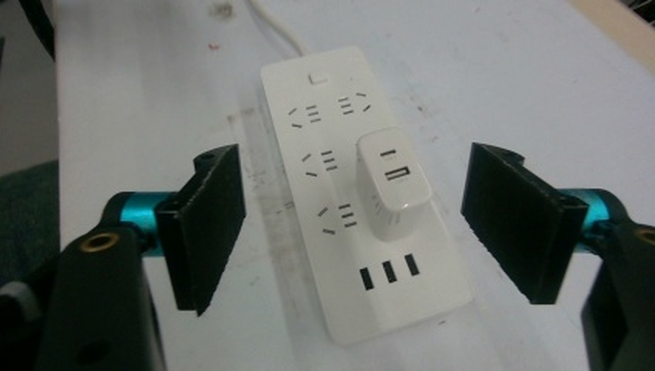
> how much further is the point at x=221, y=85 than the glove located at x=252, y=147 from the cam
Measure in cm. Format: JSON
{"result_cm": null}
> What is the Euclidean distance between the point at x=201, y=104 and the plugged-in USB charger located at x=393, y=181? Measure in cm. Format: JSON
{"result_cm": 20.5}
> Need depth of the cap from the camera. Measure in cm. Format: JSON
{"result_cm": null}
